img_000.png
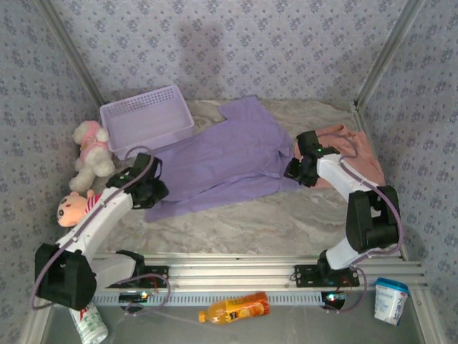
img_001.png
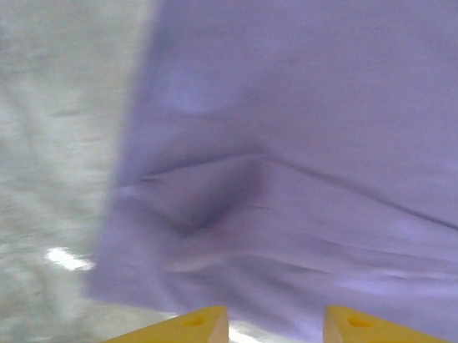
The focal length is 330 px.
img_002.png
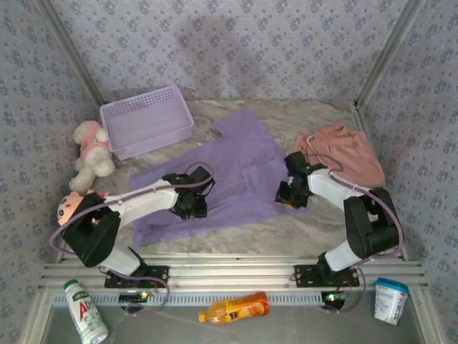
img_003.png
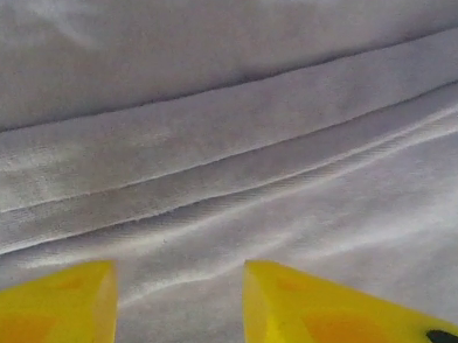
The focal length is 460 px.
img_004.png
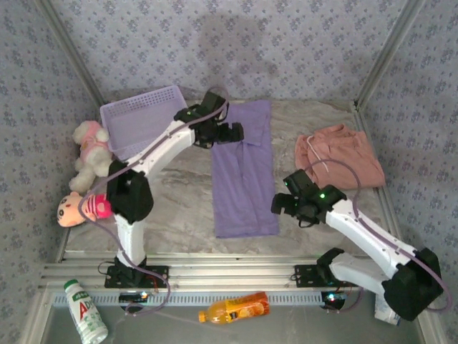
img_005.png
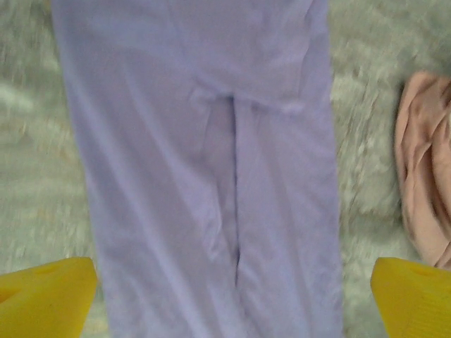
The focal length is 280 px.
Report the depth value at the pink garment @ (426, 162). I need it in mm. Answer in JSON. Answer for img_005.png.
{"value_mm": 333}
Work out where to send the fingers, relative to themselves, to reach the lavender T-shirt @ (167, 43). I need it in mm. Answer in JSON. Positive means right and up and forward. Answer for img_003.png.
{"right_mm": -3, "up_mm": 42, "forward_mm": 30}
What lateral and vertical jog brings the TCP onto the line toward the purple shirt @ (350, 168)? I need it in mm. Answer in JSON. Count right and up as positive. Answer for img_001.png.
{"right_mm": 43, "up_mm": 8}
